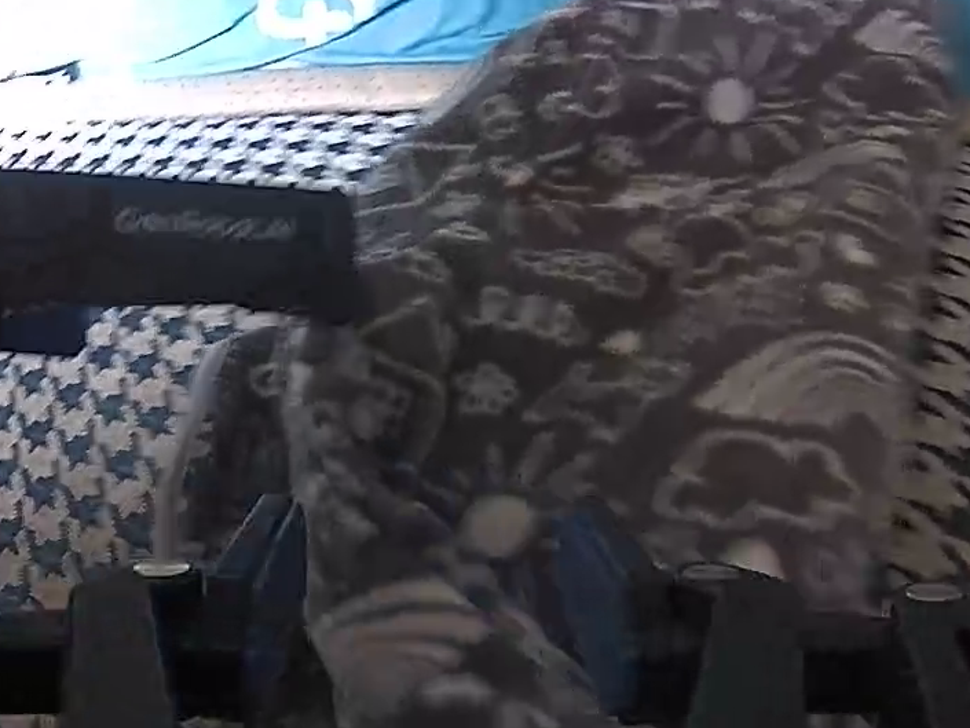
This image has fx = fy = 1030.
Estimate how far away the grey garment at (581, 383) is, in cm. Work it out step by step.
Real size: about 16.1 cm
Edges: (278, 383), (911, 383)
Size in pixels = 911 - 278 = 633 px
Depth = focal length * real size / size in pixels = 1030 * 16.1 / 633 = 26.2 cm
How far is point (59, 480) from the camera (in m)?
0.351
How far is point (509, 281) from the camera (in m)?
0.286
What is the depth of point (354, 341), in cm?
26.7
